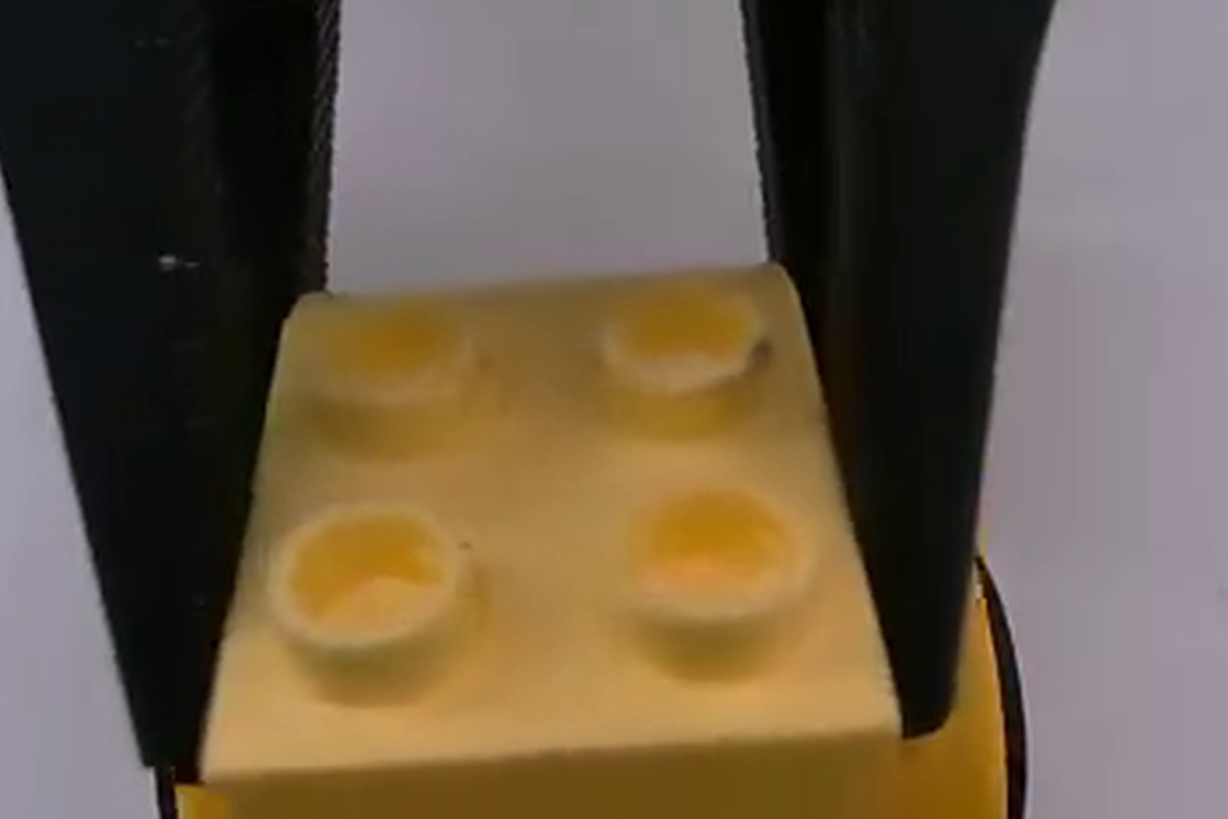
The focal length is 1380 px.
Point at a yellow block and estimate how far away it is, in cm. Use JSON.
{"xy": [558, 691], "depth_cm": 7.0}
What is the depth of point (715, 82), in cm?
20.1
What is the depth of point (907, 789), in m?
0.093
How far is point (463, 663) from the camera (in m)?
0.071
